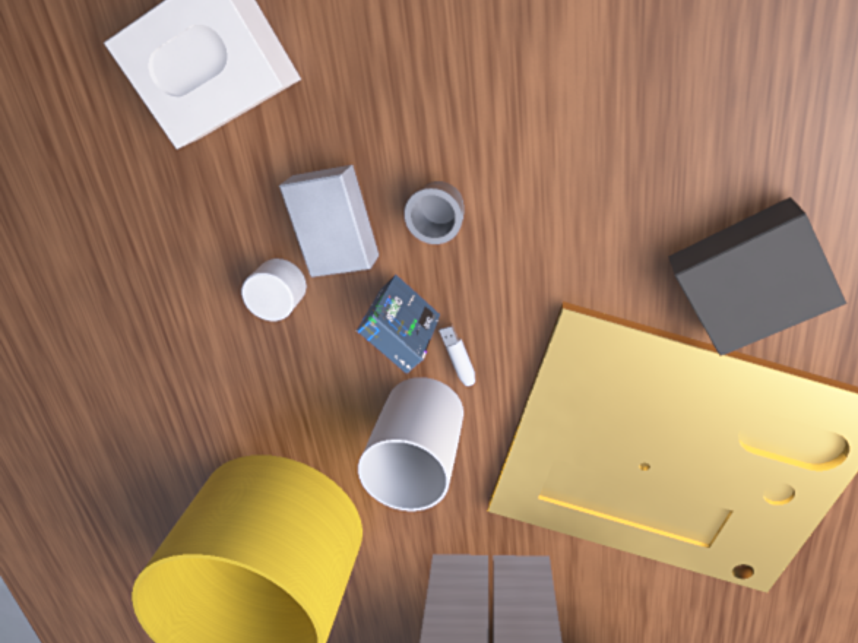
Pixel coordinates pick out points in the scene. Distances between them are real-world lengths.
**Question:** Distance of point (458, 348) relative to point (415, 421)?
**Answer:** 0.051 m

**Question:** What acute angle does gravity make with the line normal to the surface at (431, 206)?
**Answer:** 0°

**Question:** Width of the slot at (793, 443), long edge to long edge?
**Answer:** 0.031 m

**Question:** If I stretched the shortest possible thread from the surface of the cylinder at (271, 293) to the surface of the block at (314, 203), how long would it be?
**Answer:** 0.016 m

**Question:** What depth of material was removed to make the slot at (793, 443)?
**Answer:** 0.007 m

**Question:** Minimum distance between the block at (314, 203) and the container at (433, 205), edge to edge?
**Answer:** 0.028 m

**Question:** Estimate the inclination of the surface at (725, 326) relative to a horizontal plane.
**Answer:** 0°

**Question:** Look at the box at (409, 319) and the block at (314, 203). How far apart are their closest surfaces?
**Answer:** 0.015 m

